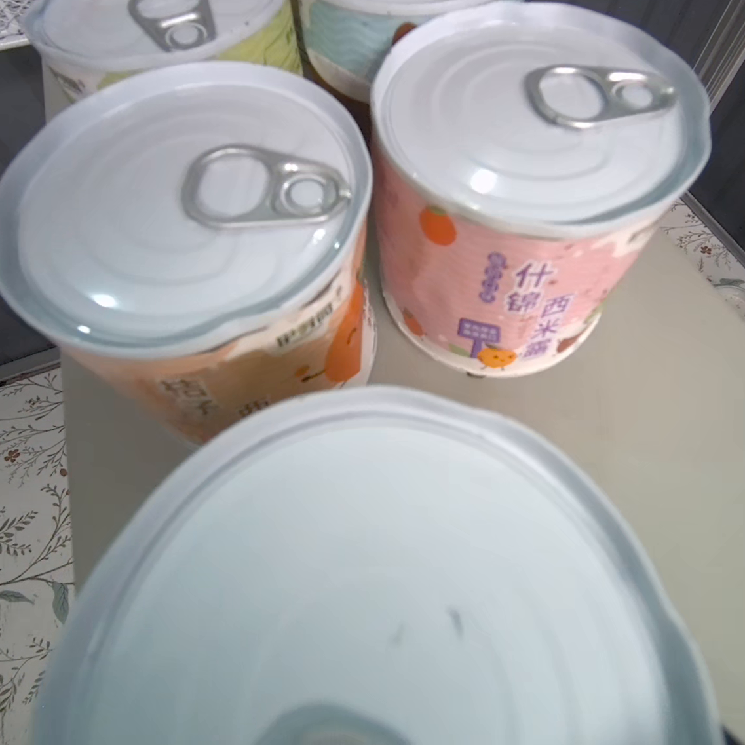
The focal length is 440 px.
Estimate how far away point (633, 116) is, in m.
0.10
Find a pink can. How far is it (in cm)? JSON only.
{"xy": [541, 183], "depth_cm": 9.1}
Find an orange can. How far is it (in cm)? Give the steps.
Pixel: (179, 231)
Opposite edges: (18, 315), (372, 183)
Size in pixels = sqrt((372 - 18)^2 + (315 - 183)^2) = 378 px
Real size: about 6.8 cm
Depth = focal length * real size / size in pixels = 440 * 6.8 / 378 = 7.9 cm
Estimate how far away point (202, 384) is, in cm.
8.5
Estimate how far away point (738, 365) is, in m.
0.14
